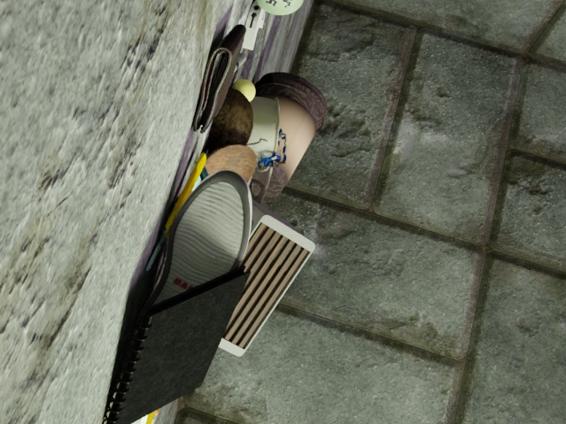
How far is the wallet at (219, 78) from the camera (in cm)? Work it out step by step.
Opposite edges: (233, 27), (203, 132)
Actual size across the view ≈ 13.8 cm
Size in pixels = √((233 − 203)² + (132 − 27)²) = 109 px
Focal length ≈ 810 px
Depth = focal length × actual size / size in pixels = 810 × 13.8 / 109 = 102.6 cm
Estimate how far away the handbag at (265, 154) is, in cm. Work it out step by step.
Opposite edges: (268, 97), (261, 200)
Actual size across the view ≈ 18.7 cm
Size in pixels = √((268 − 261)² + (200 − 97)²) = 103 px
Depth = focal length × actual size / size in pixels = 810 × 18.7 / 103 = 147.1 cm
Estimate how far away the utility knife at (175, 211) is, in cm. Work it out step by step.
Opposite edges: (207, 154), (146, 269)
Actual size across the view ≈ 16.8 cm
Size in pixels = √((207 − 146)² + (269 − 154)²) = 130 px
Depth = focal length × actual size / size in pixels = 810 × 16.8 / 130 = 104.7 cm
